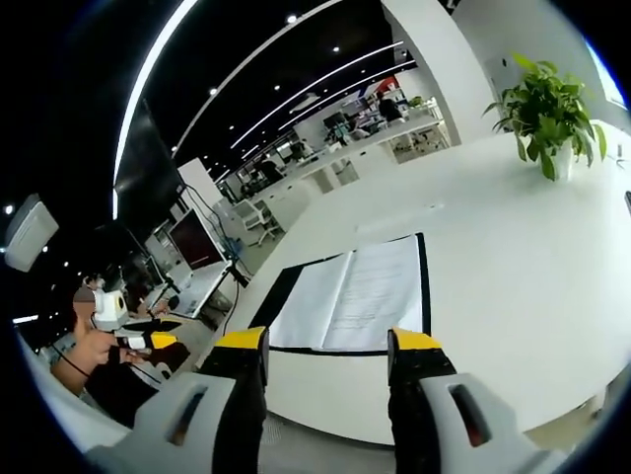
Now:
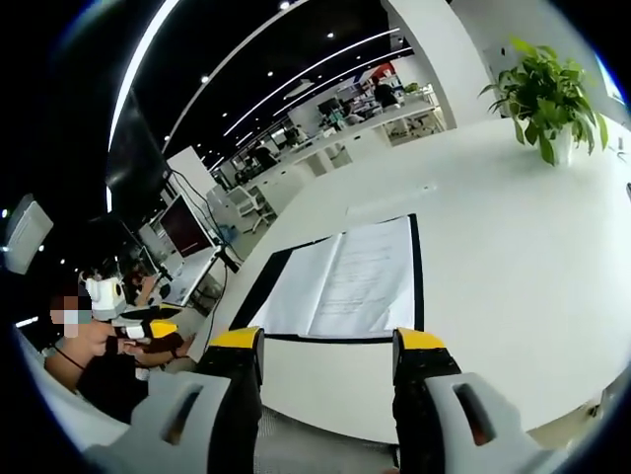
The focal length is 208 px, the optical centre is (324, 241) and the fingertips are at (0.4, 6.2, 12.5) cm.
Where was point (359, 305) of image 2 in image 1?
[371, 320]
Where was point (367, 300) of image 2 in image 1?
[379, 315]
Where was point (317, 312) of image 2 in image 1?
[330, 327]
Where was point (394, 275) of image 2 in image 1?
[404, 291]
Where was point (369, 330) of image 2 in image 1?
[380, 343]
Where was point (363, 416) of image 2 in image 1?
[375, 423]
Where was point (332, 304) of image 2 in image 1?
[345, 319]
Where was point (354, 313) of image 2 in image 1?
[366, 328]
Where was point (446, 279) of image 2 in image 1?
[451, 295]
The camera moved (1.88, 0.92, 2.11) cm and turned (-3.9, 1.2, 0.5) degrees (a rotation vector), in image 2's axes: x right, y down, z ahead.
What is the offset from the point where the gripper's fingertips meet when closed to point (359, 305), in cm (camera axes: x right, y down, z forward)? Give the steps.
Same point in image 1: (371, 320)
Lens distortion: small
Corrected for the turn = (371, 320) rotated by (3.9, -1.2, -0.5) degrees = (366, 303)
Shift in x = 366 - 359 = 7 px, too small to triangulate
Estimated depth ~ 34.4 cm
Right of the camera ~ 6.1 cm
Down from the camera ~ 11.1 cm
Offset = (right, down, depth) - fingertips = (6.1, 11.1, 34.4) - (0.4, 6.2, 12.5) = (5.7, 4.9, 21.9) cm
If I closed now, would that point be between the fingertips? no
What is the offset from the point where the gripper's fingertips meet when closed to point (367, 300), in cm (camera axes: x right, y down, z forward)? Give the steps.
Same point in image 1: (379, 315)
Lens distortion: small
Corrected for the turn = (379, 315) rotated by (3.9, -1.2, -0.5) degrees = (374, 299)
Shift in x = 374 - 367 = 7 px, too small to triangulate
Estimated depth ~ 34.4 cm
Right of the camera ~ 7.4 cm
Down from the camera ~ 10.2 cm
Offset = (right, down, depth) - fingertips = (7.4, 10.2, 34.4) - (0.4, 6.2, 12.5) = (7.0, 4.0, 21.9) cm
If I closed now, would that point be between the fingertips? no
